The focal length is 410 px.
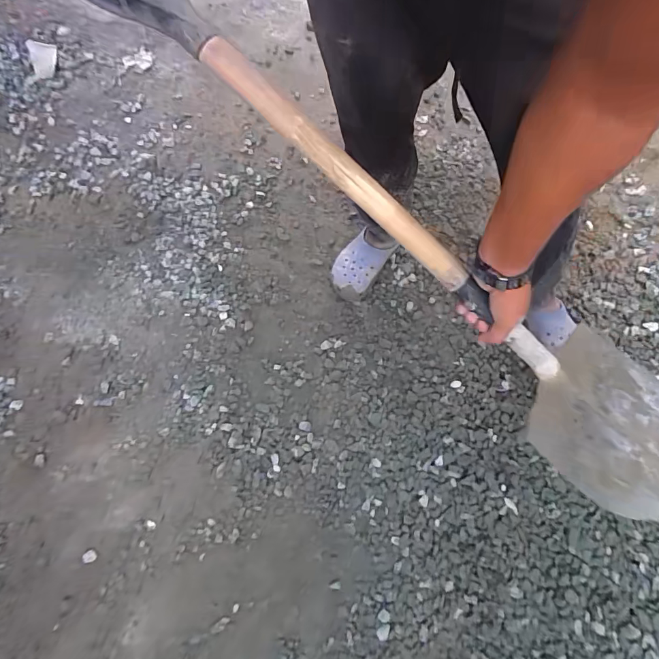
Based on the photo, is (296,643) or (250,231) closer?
(296,643)

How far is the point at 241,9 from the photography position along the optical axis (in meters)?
1.248

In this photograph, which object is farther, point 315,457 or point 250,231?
point 250,231

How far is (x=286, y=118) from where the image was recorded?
0.450m

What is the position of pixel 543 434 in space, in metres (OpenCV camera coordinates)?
(0.313, 0.149, 0.583)

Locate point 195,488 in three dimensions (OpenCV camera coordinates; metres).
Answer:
(-0.292, 0.347, 1.021)

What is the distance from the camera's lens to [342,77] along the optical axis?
545 millimetres

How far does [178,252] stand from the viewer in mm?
1136

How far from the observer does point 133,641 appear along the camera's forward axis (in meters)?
0.956

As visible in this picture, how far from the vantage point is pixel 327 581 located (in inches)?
36.24

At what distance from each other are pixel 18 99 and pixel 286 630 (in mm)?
1565

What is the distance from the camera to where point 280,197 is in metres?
1.154

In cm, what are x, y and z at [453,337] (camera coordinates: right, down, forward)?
(32.6, 1.4, 103.8)

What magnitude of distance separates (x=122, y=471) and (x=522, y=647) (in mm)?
914

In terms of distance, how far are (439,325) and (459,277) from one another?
0.547m

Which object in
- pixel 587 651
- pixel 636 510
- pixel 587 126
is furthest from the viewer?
pixel 587 651

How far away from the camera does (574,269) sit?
3.379ft

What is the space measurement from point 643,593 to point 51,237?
1.580m

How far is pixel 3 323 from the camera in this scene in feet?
3.707

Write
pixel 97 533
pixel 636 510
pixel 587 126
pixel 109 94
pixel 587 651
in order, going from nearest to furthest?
pixel 587 126 < pixel 636 510 < pixel 587 651 < pixel 97 533 < pixel 109 94

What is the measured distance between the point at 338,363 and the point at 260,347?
199mm

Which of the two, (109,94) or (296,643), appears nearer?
(296,643)

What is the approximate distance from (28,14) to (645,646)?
2164 millimetres
